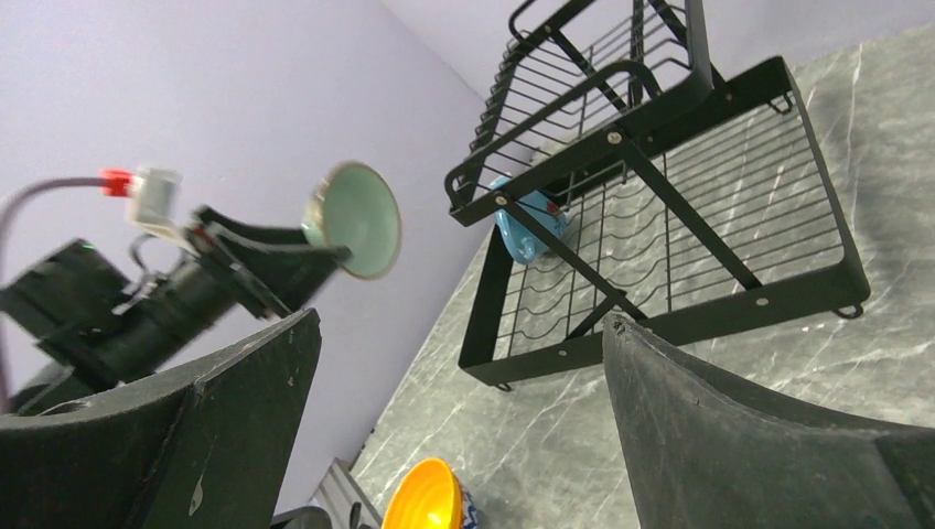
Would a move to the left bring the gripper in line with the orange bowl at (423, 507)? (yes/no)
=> yes
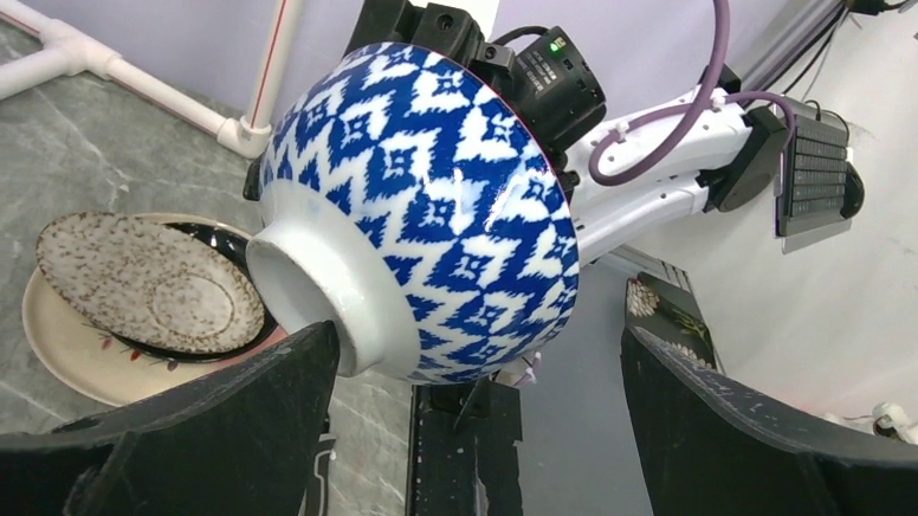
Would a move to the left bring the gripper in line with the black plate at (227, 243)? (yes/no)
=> yes
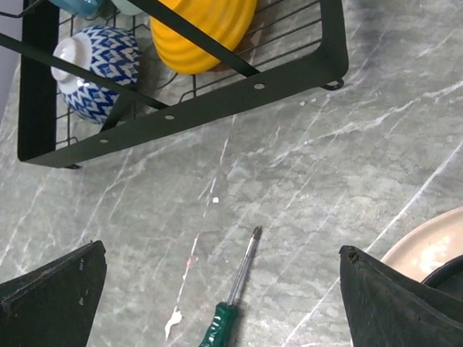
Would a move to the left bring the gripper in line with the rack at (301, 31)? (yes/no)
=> no
